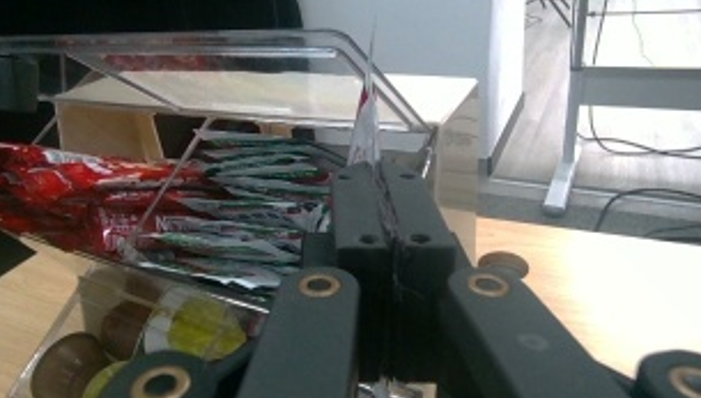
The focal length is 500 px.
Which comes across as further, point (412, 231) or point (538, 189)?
point (538, 189)

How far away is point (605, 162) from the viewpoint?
199.8 centimetres

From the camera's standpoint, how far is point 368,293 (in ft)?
0.268

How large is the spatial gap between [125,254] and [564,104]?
2.593 m

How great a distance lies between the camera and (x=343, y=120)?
23.5cm

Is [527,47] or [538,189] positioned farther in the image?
[527,47]

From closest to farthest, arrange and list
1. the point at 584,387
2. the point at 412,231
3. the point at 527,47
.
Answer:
the point at 584,387 < the point at 412,231 < the point at 527,47

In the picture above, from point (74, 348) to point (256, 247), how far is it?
0.210m

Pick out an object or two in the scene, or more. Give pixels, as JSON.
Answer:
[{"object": "sachet", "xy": [364, 116]}]

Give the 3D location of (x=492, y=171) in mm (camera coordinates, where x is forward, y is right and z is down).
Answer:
(2007, 563, -112)

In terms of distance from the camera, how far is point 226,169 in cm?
26.6

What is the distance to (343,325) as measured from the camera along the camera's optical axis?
0.062 metres

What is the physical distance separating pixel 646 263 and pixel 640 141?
1850mm

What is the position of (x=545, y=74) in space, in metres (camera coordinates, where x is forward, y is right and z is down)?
(2.916, 1.132, -0.725)

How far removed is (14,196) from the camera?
24.8 centimetres

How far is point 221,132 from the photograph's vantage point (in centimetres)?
26.5

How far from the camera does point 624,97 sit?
1755 millimetres

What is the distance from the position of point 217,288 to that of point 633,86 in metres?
1.873
